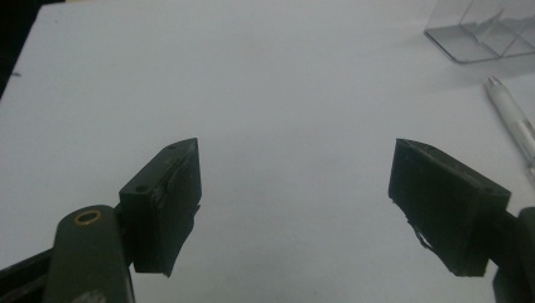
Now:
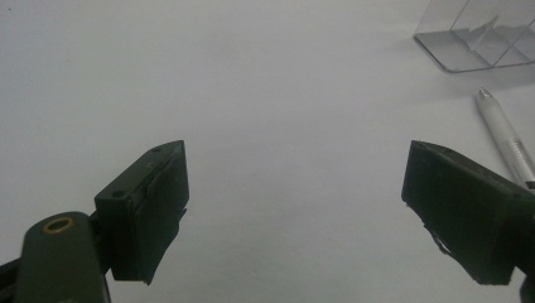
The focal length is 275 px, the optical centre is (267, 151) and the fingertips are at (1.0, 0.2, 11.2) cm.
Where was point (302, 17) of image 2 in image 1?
[318, 17]
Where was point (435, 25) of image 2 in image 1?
[445, 21]
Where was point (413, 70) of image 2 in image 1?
[425, 62]
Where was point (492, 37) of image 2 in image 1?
[499, 29]
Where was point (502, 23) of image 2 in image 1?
[508, 16]
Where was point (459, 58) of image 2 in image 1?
[469, 50]
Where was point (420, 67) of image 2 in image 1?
[431, 60]
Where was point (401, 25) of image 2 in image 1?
[413, 22]
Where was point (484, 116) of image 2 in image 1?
[494, 101]
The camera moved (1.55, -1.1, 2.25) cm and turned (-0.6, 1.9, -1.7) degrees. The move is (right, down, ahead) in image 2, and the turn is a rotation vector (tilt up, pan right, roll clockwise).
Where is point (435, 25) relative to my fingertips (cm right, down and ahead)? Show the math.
In image 1: (445, 21)
Lens distortion: small
With the camera's turn undone = (445, 21) rotated by (0.6, -1.9, 1.7) degrees = (437, 25)
Disparity in x = 437 - 435 = 2 px, too small to triangulate
Depth ≈ 23.5 cm
Right of the camera ≈ 14.6 cm
Down from the camera ≈ -10.9 cm
From the fingertips = (right, down, depth) - fingertips = (14.6, -10.9, 23.5) - (1.0, 0.2, 11.2) = (13.6, -11.1, 12.3) cm
If I closed now, would that point be between the fingertips? no
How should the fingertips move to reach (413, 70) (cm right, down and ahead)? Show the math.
In image 1: (425, 62)
Lens distortion: small
With the camera's turn undone = (425, 62) rotated by (0.6, -1.9, 1.7) degrees = (416, 65)
Disparity in y = 65 - 70 = -5 px, too small to triangulate
Depth ≈ 22.7 cm
Right of the camera = (x - centre x) * depth / focal length = (413 - 267) * 22.7 / 275 = 12.1 cm
Down from the camera = (y - centre y) * depth / focal length = (70 - 151) * 22.7 / 275 = -6.7 cm
From the fingertips = (right, down, depth) - fingertips = (12.1, -6.7, 22.7) - (1.0, 0.2, 11.2) = (11.1, -6.9, 11.5) cm
If I closed now, would that point be between the fingertips? no
